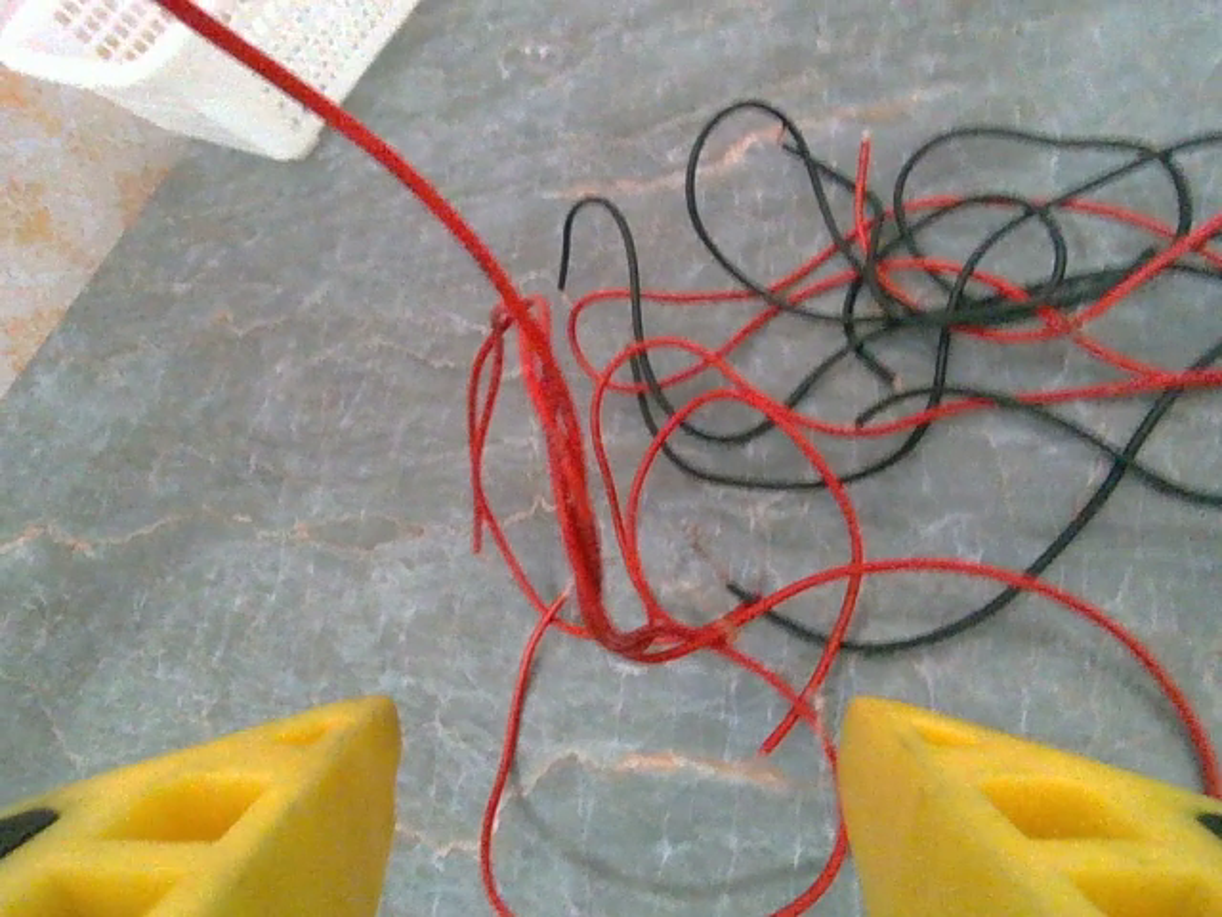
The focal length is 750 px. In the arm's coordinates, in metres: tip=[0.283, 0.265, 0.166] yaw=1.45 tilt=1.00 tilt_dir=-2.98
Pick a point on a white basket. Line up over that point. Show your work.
White basket: at (159, 86)
Spot straight below the gripper: (828, 797)
Gap right in the picture ≈ -0.280 m
Gap up in the picture ≈ 0.338 m
Picture right, in the arm's axes = (cos(yaw), sin(yaw)) = (cos(1.45), sin(1.45)) = (0.121, 0.993)
Picture up, in the arm's axes = (-sin(yaw), cos(yaw)) = (-0.993, 0.121)
Move = gap right · picture right + gap up · picture up = -0.280 · (0.121, 0.993) + 0.338 · (-0.993, 0.121) = (-0.370, -0.237) m
Goal = tip + move = (0.283, 0.265) + (-0.370, -0.237) = (-0.087, 0.028) m
Distance to move = √((-0.370)² + (-0.237)²) = 0.439 m
Lined up to begin with (within 0.02 m)? 0.439 ≥ 0.02, so no
